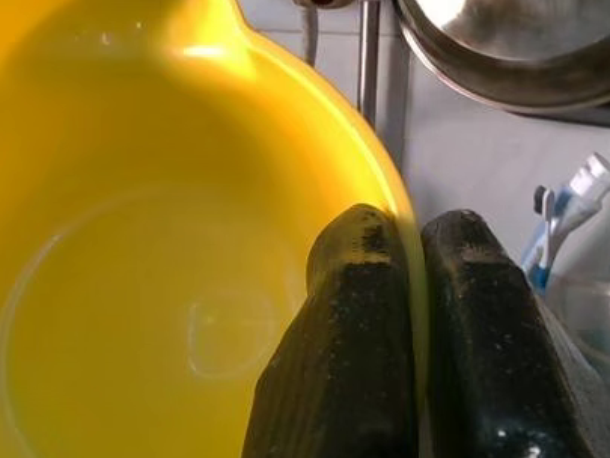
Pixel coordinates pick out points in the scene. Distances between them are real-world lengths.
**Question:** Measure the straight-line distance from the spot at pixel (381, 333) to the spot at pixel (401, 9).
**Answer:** Approx. 48.8 cm

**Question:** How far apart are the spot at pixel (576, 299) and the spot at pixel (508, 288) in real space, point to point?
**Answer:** Approx. 40.7 cm

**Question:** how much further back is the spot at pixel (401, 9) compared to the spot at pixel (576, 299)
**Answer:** Approx. 7.0 cm

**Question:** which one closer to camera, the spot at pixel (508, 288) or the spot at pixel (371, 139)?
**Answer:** The spot at pixel (508, 288)

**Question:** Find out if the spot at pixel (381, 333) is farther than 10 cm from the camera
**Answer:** No

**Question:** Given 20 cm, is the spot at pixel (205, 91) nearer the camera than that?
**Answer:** Yes

